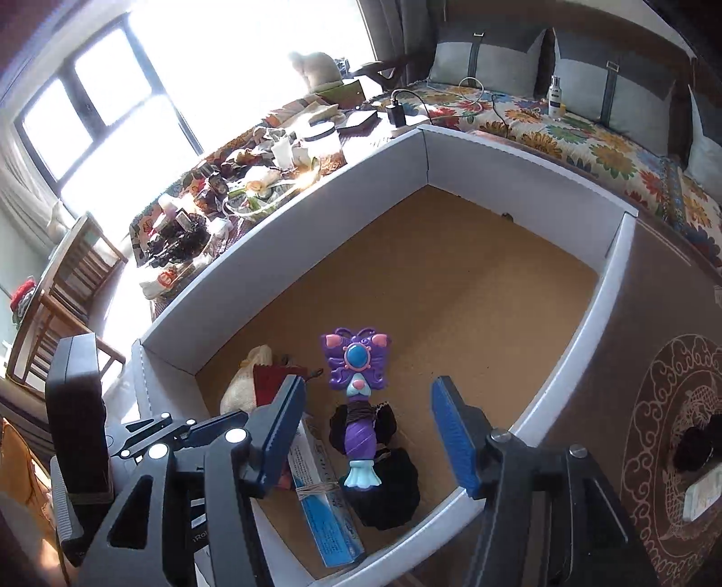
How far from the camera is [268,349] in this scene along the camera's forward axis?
0.946 feet

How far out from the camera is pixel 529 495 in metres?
0.049

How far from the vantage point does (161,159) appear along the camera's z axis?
75.93 inches

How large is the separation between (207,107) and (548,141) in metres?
2.878

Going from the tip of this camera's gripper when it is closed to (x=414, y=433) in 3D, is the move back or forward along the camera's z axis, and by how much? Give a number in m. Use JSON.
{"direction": "forward", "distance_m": 0.092}

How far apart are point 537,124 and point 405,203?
0.699 meters

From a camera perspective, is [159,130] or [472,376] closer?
[472,376]

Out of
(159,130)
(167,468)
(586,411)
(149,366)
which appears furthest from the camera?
(159,130)

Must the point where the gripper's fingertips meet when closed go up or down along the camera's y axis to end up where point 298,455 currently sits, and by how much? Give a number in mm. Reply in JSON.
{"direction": "down", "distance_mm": 78}

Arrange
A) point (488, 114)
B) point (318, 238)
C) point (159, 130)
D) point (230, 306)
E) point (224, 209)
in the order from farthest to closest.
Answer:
1. point (159, 130)
2. point (488, 114)
3. point (224, 209)
4. point (318, 238)
5. point (230, 306)

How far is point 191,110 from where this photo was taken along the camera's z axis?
1779 millimetres

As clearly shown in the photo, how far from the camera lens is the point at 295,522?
195 mm

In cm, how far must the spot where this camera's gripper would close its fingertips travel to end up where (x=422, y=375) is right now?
13.2

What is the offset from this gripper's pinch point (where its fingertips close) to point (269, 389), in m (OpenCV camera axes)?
(-0.087, 0.033, 0.100)

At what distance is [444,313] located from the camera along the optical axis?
27.7 centimetres

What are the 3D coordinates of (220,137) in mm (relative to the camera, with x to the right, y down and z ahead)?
(-1485, -1763, 2148)

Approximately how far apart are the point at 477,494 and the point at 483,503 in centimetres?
6.5

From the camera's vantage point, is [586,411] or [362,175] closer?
[586,411]

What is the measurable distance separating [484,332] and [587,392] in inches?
5.00

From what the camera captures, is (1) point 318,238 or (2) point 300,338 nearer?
(2) point 300,338

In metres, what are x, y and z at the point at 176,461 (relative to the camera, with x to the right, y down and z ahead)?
(-0.062, 0.049, 0.065)

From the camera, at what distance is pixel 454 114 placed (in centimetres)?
73.2

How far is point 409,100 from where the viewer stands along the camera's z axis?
0.901 metres

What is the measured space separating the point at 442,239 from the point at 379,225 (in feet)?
0.301

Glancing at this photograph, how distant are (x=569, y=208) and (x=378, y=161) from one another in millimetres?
242

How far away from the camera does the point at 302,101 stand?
0.934 meters

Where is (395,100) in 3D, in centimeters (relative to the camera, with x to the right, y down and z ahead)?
(8.4, -58.2, 60.8)
